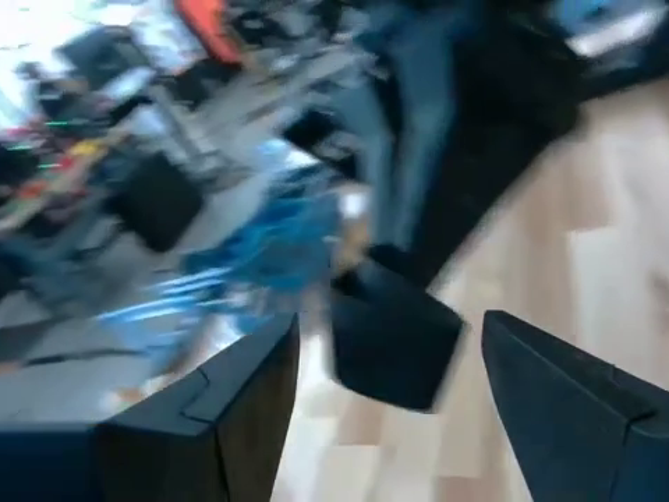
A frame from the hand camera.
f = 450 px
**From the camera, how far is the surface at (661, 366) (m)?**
~0.241 m.

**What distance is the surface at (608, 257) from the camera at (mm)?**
~313 mm.

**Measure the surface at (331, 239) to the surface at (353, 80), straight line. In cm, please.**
~36.0 cm.

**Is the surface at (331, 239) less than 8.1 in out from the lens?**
No.

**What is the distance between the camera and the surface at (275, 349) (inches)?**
~3.3 in.

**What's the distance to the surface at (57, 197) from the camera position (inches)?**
~133.3 in.

